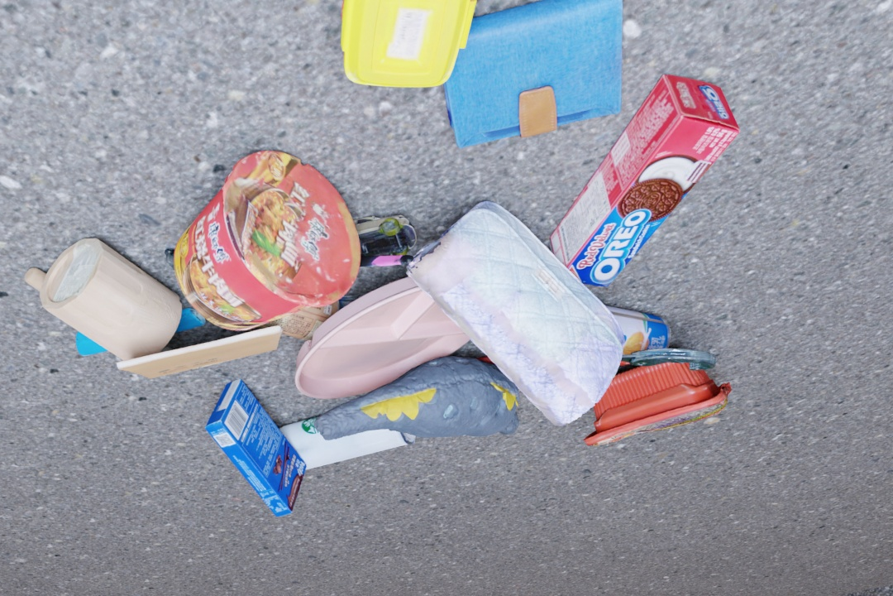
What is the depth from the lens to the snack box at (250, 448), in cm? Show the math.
Opposite edges: (219, 398), (297, 495)
Real span across the line of sight ≈ 15.3 cm
Span in the image = √((297 - 219)² + (495 - 398)²) = 124 px
Focal length ≈ 760 px
Depth = focal length · real span / span in the image = 760 · 15.3 / 124 = 93.8 cm
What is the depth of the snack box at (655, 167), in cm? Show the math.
Opposite edges: (718, 86), (566, 266)
Real span across the line of sight ≈ 20.7 cm
Span in the image = √((718 - 566)² + (266 - 86)²) = 236 px
Depth = focal length · real span / span in the image = 760 · 20.7 / 236 = 66.7 cm
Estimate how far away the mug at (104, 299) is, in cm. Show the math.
Opposite edges: (32, 268), (153, 353)
Real span across the line of sight ≈ 14.4 cm
Span in the image = √((153 - 32)² + (353 - 268)²) = 148 px
Depth = focal length · real span / span in the image = 760 · 14.4 / 148 = 73.9 cm
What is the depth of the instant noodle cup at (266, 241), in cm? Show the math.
Opposite edges: (173, 250), (360, 249)
Real span across the line of sight ≈ 16.0 cm
Span in the image = √((360 - 173)² + (250 - 249)²) = 187 px
Depth = focal length · real span / span in the image = 760 · 16.0 / 187 = 65.0 cm
